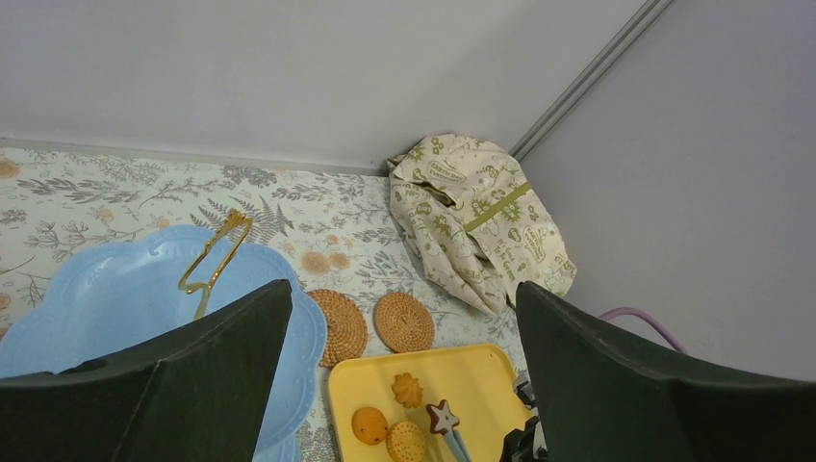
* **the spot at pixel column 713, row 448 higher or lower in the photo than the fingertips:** lower
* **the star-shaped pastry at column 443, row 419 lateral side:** right
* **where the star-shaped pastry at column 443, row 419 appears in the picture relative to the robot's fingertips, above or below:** below
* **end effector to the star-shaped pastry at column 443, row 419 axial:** 6.6 cm
